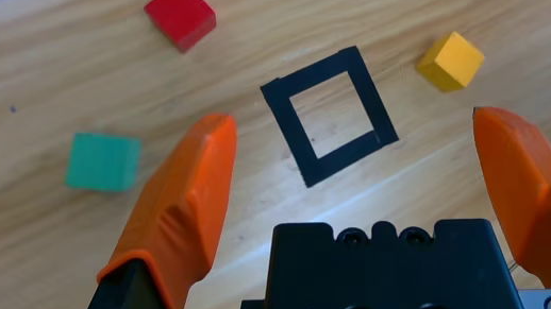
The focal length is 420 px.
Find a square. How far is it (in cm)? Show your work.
Position in the image: (315, 168)
Opposite edges: (308, 67), (353, 163)
Size in pixels = sqrt((353 - 308)^2 + (163 - 67)^2) = 106 px
Physical size ≈ 10.0 cm
Distance = focal length * physical size / size in pixels = 420 * 10.0 / 106 = 39.6 cm
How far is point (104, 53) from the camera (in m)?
0.35
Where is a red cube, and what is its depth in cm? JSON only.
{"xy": [178, 11], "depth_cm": 33.6}
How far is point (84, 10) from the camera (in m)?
0.35
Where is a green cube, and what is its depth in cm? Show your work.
Position in the image: (104, 161)
Opposite edges: (100, 191), (106, 135)
Size in pixels = sqrt((106 - 100)^2 + (191 - 135)^2) = 56 px
Physical size ≈ 4.2 cm
Distance = focal length * physical size / size in pixels = 420 * 4.2 / 56 = 31.5 cm
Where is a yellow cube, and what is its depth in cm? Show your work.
Position in the image: (450, 66)
Opposite edges: (434, 84), (468, 42)
Size in pixels = sqrt((468 - 434)^2 + (84 - 42)^2) = 54 px
Physical size ≈ 5.2 cm
Distance = focal length * physical size / size in pixels = 420 * 5.2 / 54 = 40.4 cm
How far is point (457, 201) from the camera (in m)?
0.42
